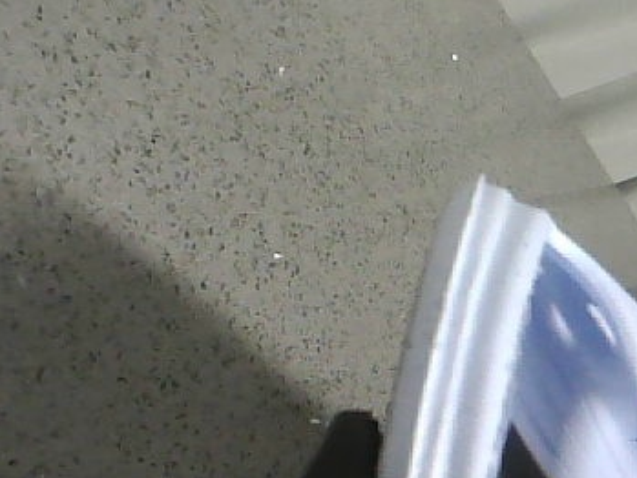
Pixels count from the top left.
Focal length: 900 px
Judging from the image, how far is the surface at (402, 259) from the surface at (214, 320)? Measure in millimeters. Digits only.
137
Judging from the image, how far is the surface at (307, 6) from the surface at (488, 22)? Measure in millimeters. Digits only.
230
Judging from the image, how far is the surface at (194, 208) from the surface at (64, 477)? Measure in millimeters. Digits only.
98
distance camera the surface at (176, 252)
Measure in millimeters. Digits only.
291
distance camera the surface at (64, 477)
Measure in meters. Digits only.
0.239
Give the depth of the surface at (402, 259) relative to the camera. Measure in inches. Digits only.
16.3
